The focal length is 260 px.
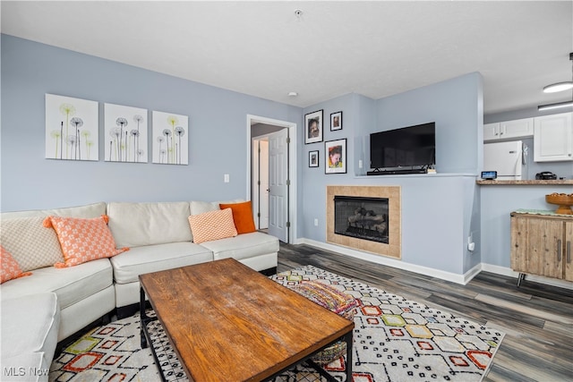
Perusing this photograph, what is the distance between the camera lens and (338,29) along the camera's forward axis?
91.2 inches

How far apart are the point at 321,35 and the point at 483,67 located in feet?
6.85

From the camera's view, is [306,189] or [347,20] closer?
[347,20]

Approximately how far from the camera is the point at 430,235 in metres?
3.18

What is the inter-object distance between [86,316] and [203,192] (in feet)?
6.46

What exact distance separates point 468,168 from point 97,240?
13.5 feet

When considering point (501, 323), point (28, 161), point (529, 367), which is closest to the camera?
point (529, 367)

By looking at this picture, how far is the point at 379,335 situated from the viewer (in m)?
1.89

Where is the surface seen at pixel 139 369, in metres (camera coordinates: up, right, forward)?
(-1.06, -0.87, 1.55)

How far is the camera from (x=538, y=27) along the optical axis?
7.50ft

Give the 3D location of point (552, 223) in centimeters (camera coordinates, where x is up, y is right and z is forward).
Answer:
(-32, 262, 257)

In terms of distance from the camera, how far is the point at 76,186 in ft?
8.80

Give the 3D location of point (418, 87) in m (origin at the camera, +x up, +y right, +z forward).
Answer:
(1.48, 1.88, 3.73)

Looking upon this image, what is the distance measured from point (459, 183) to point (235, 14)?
2.84 metres

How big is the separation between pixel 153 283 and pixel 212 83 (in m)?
2.80

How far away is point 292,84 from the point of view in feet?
11.8

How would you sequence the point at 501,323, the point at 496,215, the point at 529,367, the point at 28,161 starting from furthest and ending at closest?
the point at 496,215 > the point at 28,161 > the point at 501,323 > the point at 529,367

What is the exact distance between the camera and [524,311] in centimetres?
225

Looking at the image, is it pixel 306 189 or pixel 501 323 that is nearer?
pixel 501 323

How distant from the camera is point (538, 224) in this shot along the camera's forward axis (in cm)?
265

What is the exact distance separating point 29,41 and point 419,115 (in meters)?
4.54

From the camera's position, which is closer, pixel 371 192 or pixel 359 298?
pixel 359 298

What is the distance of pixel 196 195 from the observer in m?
3.53
